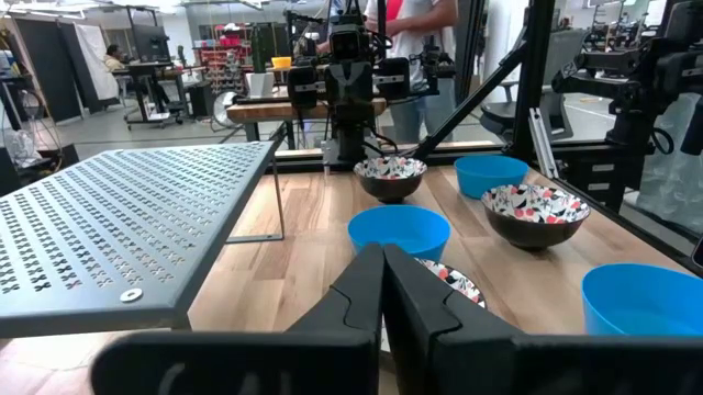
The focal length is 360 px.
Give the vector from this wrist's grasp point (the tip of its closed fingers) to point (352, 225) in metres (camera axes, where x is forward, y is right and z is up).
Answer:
(0.320, -0.012, -0.011)

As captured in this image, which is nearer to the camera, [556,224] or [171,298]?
[171,298]

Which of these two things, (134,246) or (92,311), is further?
(134,246)

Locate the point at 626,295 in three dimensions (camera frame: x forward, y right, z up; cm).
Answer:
(32.7, 25.3, -8.8)

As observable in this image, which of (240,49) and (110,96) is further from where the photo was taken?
(110,96)

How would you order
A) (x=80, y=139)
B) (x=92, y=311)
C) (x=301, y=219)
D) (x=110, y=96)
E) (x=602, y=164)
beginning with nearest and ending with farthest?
(x=92, y=311) < (x=301, y=219) < (x=602, y=164) < (x=80, y=139) < (x=110, y=96)

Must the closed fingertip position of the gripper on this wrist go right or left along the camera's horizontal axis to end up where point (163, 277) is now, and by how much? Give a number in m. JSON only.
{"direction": "left", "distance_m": 0.110}

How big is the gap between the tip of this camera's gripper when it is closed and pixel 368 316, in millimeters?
47

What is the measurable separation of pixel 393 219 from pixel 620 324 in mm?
256

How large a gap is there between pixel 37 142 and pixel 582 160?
4.65m

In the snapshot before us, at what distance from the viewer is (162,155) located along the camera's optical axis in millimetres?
420

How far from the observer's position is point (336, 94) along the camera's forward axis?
540mm

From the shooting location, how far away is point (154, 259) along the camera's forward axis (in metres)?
0.20

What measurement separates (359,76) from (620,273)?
396 mm

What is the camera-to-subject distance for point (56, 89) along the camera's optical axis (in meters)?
3.92

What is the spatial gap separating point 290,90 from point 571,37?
8.295 ft

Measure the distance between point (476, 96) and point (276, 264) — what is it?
1.718ft

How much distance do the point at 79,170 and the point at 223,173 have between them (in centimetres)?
17.1

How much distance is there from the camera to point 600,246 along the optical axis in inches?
17.37

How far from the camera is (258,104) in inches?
72.38

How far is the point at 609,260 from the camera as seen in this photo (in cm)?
41.3

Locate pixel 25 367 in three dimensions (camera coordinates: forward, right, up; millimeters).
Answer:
(307, -285, -145)

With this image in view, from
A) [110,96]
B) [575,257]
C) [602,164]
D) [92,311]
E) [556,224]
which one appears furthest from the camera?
[110,96]

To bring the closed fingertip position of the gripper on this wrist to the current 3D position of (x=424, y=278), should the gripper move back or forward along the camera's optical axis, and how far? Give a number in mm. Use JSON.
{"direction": "back", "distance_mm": 29}

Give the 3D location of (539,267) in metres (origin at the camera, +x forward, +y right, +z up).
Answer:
(0.408, 0.214, -0.077)

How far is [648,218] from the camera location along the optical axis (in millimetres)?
2468

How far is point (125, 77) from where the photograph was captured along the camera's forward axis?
13.558 feet
